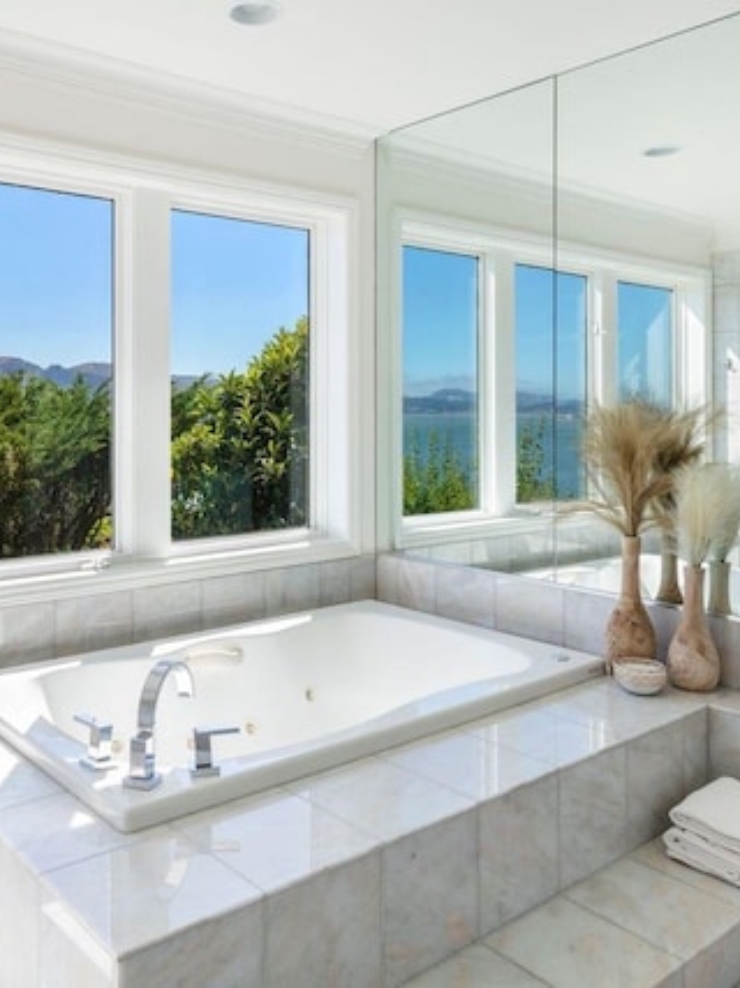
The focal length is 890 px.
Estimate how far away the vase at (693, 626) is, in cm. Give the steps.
Opposite edges: (685, 563), (700, 693)
Physical size ≈ 39.1 cm
Apparent size = √((700 - 685)² + (693 - 563)²) = 131 px
Depth = focal length × physical size / apparent size = 890 × 39.1 / 131 = 265.6 cm
